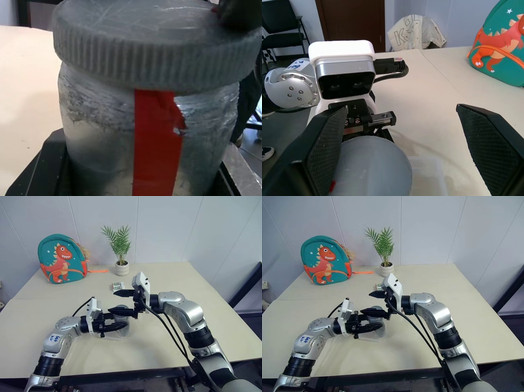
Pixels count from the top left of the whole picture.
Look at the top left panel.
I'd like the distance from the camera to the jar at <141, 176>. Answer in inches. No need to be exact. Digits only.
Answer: 2
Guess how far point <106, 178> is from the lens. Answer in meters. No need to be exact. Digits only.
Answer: 0.06
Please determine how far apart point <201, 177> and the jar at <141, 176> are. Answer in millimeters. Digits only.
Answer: 15
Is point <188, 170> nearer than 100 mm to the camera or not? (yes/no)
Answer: Yes.
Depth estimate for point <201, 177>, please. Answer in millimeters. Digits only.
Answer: 64
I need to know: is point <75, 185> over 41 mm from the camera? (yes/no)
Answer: Yes.
